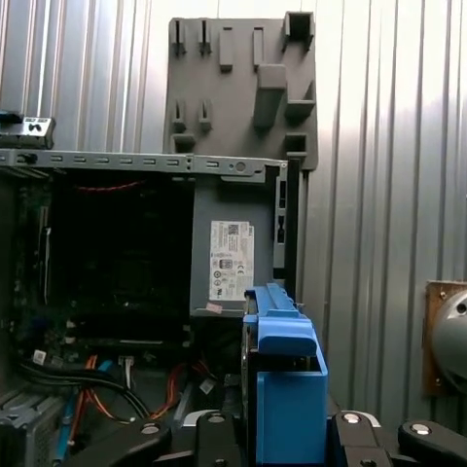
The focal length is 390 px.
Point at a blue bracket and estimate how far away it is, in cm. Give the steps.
Location: (291, 398)
Edge pixels: (257, 377), (326, 370)
Size in pixels = sqrt((326 - 257)^2 + (377 - 370)^2) = 69 px
Real size: about 2.1 cm
Distance from the camera = focal length * real size / size in pixels = 390 * 2.1 / 69 = 11.9 cm
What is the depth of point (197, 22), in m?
0.531
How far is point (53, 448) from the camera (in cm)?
42.9
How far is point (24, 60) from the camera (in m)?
0.537
